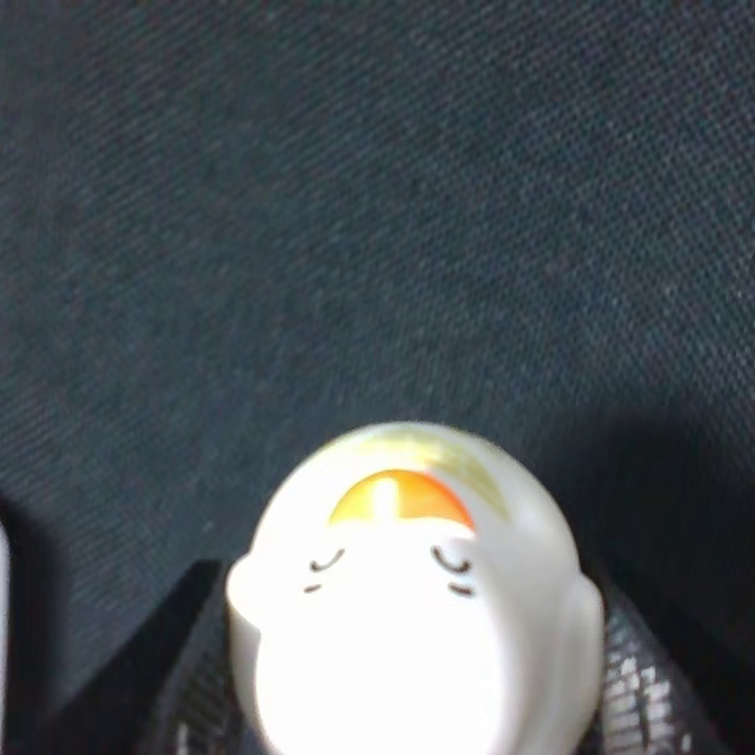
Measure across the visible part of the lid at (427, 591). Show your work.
Physical size: about 4.1 cm
Opposite edges: (227, 591), (597, 591)
Apparent size = 597 - 227 = 370 px
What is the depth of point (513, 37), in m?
0.184
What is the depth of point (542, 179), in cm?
18.9
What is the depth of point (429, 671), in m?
0.089
